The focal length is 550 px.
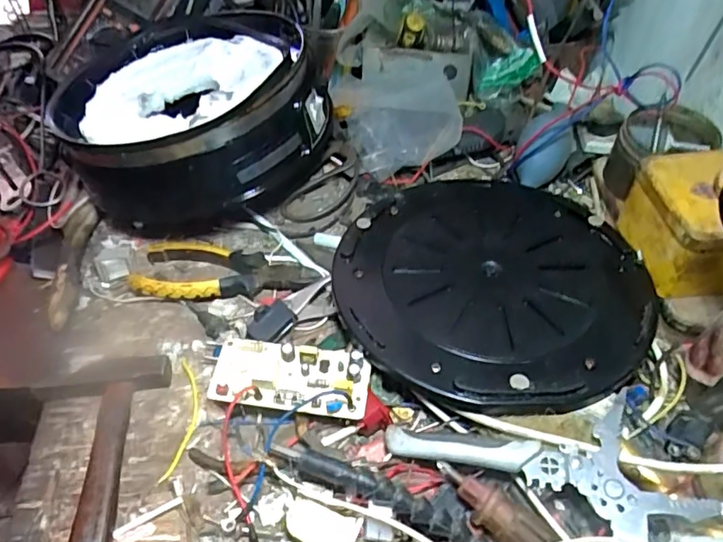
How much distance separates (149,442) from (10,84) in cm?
57.9

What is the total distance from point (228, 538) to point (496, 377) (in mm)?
207

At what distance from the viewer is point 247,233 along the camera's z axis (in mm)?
533

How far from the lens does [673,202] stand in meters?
0.415

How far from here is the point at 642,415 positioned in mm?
395

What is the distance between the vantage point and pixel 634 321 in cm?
40.2

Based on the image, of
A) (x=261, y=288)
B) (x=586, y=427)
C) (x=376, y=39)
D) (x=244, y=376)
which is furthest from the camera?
(x=376, y=39)

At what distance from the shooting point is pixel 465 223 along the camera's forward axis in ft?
1.587

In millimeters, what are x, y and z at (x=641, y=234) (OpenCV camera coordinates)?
(235, -31, 457)

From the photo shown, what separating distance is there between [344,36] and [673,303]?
0.433 meters

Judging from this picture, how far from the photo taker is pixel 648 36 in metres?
0.605

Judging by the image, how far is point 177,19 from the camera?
583mm

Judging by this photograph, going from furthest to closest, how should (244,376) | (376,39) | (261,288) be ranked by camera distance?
(376,39)
(261,288)
(244,376)

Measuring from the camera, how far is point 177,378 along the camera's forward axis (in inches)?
17.24

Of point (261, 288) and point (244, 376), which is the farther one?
point (261, 288)

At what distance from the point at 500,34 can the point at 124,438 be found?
0.543 meters

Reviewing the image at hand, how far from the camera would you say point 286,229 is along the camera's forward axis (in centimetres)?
53.6

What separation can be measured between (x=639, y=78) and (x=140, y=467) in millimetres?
513

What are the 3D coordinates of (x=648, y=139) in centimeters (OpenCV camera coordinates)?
(26.4, -12.1, 50.2)

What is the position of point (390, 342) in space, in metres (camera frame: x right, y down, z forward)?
(0.021, 0.052, 0.395)

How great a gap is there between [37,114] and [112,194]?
0.294 metres

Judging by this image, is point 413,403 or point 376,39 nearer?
point 413,403

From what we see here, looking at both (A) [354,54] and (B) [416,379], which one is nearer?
(B) [416,379]
